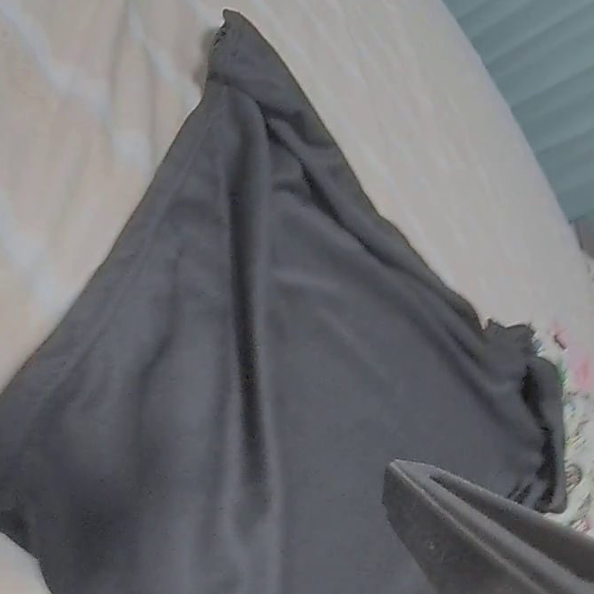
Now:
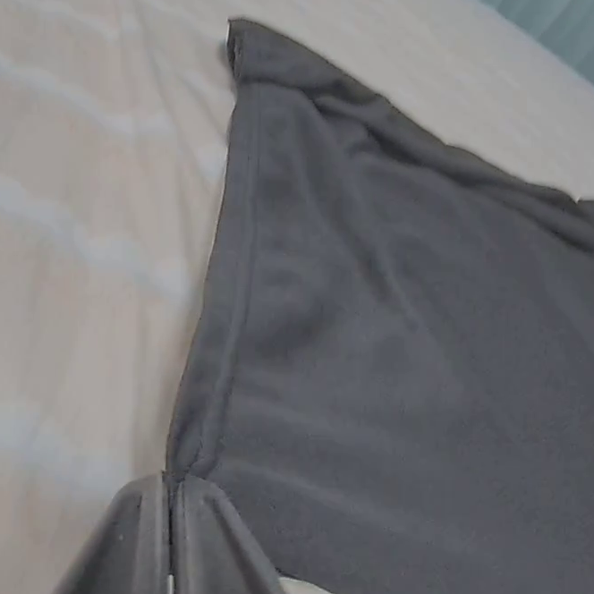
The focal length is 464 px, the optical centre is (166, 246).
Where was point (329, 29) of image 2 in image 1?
[330, 59]
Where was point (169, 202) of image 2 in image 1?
[64, 172]
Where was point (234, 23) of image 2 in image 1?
[230, 15]
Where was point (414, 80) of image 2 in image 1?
[386, 143]
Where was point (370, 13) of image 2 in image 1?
[381, 61]
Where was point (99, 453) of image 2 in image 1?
out of view
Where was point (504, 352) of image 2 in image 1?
[326, 438]
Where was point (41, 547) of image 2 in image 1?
out of view
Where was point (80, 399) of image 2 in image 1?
out of view
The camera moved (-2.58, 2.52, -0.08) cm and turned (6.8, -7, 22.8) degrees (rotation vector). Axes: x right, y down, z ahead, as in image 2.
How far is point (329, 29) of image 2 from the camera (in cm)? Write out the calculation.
In image 1: (330, 59)
Lens distortion: too large to triangulate
Depth ≈ 40.4 cm
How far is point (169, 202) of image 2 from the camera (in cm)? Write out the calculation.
In image 1: (64, 172)
Lens distortion: small
With the camera's turn undone = (64, 172) rotated by (-6.8, 7, -22.8) degrees = (112, 260)
Shift in y = 260 - 202 = 58 px
Pixels from centre = 260 - 246 = 14 px
Depth = (focal length × move down - pixels from centre × move ahead) / shift = (464 × 2.52 - 14 × (-0.08)) / 58 = (1169.28 - (-1.12)) / 58 = 1170.4 / 58 = 20.2 cm
